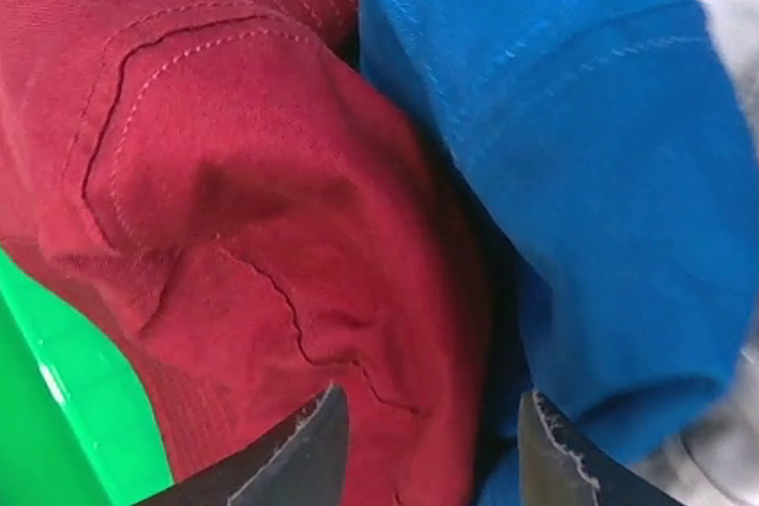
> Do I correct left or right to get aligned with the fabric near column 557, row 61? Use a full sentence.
Relative to the gripper, the fabric near column 557, row 61 is on the right.
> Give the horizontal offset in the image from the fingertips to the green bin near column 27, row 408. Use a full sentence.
Centering the tool tip on the green bin calls for a sideways translation of 7.2 in left.
